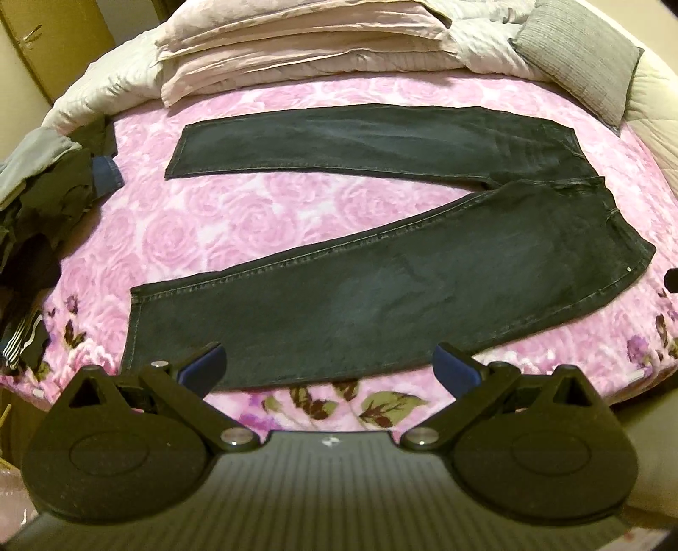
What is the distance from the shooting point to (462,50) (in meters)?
0.594

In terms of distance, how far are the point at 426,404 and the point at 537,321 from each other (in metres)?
0.189

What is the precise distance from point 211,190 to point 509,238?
0.513 meters

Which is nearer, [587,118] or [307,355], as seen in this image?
[307,355]

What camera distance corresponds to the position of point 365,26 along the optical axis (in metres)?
0.544

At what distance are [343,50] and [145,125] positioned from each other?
554 mm

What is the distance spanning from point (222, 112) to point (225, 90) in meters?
0.095

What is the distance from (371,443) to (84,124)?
111.1cm

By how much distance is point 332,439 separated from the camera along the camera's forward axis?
62 mm

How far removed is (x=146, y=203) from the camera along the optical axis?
0.550 m

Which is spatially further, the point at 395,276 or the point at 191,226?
the point at 191,226

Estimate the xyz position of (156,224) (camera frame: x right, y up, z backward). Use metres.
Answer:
(-0.326, 0.087, -0.520)

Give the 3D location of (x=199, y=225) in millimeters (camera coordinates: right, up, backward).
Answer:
(-229, 80, -508)

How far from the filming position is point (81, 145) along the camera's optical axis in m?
0.629

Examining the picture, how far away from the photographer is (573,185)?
18.32 inches

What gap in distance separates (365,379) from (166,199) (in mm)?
483

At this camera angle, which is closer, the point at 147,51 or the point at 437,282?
the point at 437,282

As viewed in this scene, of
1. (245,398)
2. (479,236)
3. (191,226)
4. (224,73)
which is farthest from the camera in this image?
(224,73)

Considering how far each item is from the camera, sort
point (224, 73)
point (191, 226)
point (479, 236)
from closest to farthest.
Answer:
point (479, 236) → point (191, 226) → point (224, 73)

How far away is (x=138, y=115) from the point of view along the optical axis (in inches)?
28.44

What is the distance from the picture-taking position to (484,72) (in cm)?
64.8

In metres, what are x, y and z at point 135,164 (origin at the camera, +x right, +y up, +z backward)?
(-0.468, 0.253, -0.616)

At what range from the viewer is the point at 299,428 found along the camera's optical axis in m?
0.348
